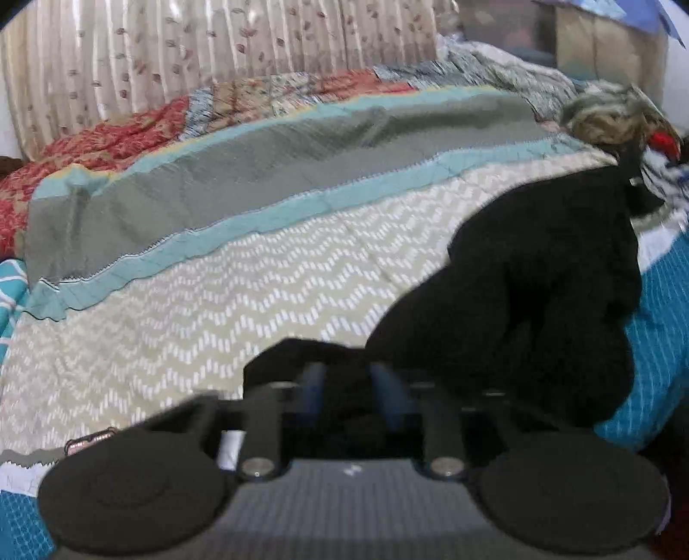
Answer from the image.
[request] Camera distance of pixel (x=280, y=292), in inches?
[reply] The camera is 12.7 inches from pixel (x=280, y=292).
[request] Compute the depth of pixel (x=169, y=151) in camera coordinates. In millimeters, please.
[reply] About 569 millimeters from the camera.
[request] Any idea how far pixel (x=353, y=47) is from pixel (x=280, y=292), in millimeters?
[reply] 1281 millimeters or so.
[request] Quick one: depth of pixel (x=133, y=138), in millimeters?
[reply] It's roughly 690 millimeters from the lens.
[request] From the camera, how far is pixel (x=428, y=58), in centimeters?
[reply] 118.7 centimeters or so.
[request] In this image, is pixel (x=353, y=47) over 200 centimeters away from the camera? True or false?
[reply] False
